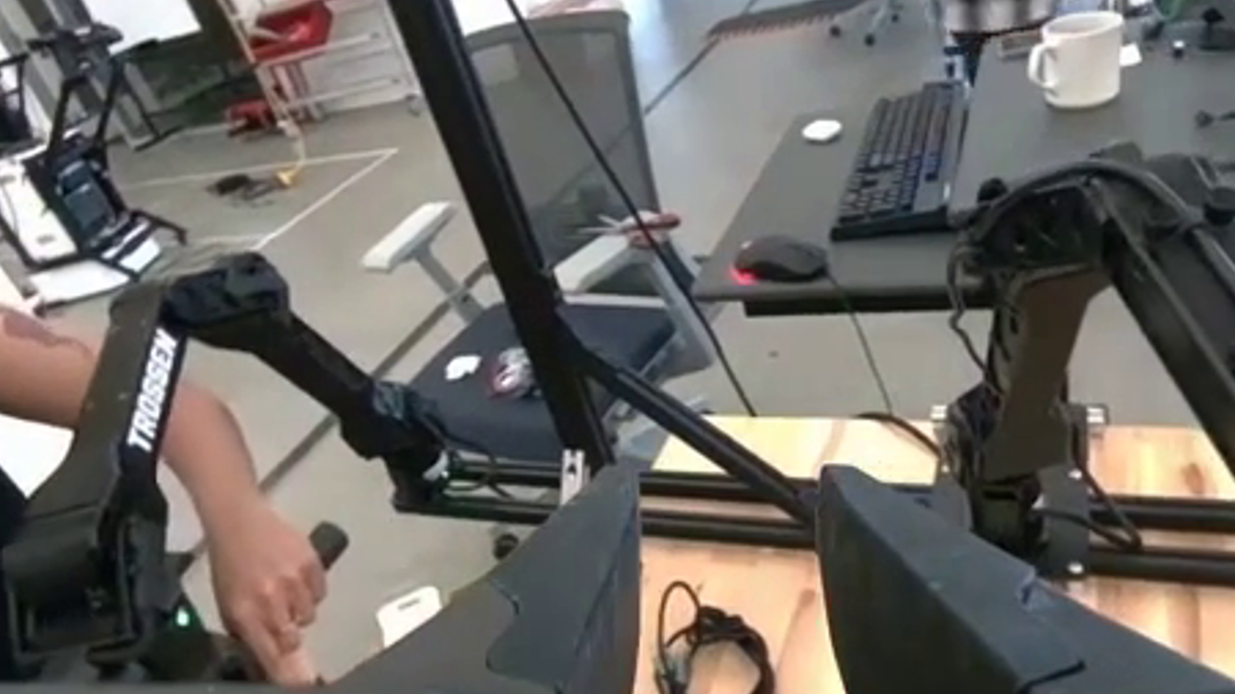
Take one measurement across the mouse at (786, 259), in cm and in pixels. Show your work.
Physical span ~ 11.5 cm
Edges: (736, 259), (827, 259)
Apparent span = 827 - 736 = 91 px
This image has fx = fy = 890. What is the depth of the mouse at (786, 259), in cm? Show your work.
Depth = focal length * physical span / apparent span = 890 * 11.5 / 91 = 112.5 cm
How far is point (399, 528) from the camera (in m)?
2.323
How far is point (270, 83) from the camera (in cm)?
575.4
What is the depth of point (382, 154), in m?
5.228
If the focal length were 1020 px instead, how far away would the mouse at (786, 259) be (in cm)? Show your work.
Depth = focal length * physical span / apparent span = 1020 * 11.5 / 91 = 128.9 cm
